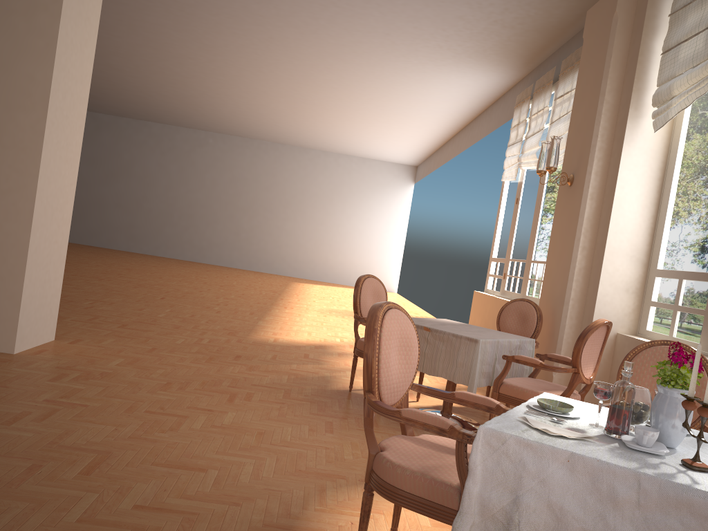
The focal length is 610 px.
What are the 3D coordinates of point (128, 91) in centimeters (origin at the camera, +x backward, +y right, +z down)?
(-1457, -535, -431)

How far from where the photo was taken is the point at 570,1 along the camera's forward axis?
20.8 ft

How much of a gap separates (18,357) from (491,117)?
28.0 feet

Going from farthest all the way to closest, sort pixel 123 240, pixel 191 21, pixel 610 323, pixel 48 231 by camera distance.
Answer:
pixel 123 240 > pixel 191 21 > pixel 48 231 > pixel 610 323

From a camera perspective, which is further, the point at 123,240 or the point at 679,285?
the point at 123,240

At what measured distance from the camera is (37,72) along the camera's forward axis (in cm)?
427

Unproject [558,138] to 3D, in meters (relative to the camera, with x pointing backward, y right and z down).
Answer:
(-4.88, 1.63, -1.07)

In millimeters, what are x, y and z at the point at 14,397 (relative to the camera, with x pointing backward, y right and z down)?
(-3400, -1881, 693)

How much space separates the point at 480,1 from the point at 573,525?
6.32 meters

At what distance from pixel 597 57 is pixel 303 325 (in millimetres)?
4933

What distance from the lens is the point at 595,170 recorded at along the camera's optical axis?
4736mm

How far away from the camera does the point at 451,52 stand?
8410mm

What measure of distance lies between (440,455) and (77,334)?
418cm

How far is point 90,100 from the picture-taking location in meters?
16.6

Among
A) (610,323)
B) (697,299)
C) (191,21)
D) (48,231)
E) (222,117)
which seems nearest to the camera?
(610,323)

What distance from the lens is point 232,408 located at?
3849 mm

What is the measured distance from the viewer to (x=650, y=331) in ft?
14.5

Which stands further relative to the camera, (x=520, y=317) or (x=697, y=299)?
(x=520, y=317)

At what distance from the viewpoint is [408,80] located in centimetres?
1006

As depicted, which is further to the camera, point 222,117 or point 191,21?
point 222,117

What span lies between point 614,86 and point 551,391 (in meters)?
2.49

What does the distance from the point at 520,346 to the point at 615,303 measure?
0.94 metres

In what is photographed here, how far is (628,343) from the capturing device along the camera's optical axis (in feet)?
14.5
